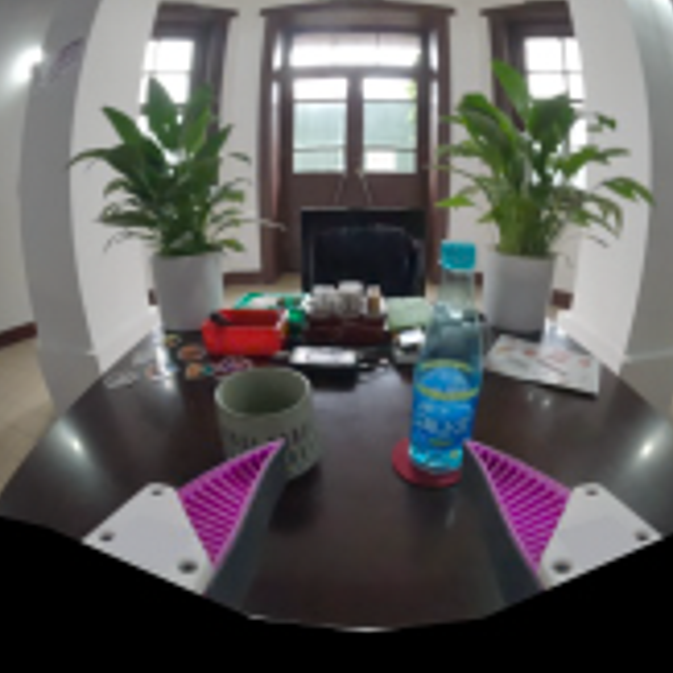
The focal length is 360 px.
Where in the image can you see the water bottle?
[447,365]

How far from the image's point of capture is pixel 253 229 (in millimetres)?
3471

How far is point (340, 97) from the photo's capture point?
121.18 inches

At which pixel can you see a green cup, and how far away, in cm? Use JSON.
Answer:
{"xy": [266, 398], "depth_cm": 40.1}

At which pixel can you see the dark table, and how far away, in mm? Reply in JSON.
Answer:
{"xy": [361, 526], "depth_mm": 298}

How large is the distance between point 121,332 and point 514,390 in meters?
1.518

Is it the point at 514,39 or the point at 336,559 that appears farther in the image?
the point at 514,39

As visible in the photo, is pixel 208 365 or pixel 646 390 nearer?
pixel 208 365

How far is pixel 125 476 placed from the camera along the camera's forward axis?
13.08 inches

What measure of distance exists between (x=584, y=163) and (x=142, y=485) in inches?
33.71

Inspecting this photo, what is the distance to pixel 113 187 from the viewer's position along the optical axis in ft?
2.273

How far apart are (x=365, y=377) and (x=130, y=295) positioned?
1370 millimetres

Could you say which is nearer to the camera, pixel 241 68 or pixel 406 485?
pixel 406 485

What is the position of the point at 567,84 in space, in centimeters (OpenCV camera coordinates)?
(210.1, -229.9, 217.3)

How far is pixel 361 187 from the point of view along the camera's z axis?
3511mm

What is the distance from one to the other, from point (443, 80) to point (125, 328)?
332.0 cm

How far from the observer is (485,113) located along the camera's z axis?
0.592 m

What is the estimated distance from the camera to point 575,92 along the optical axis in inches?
84.28

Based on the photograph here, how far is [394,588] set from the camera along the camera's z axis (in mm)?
233

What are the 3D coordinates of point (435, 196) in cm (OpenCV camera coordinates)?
(95.3, -136.2, 323.3)
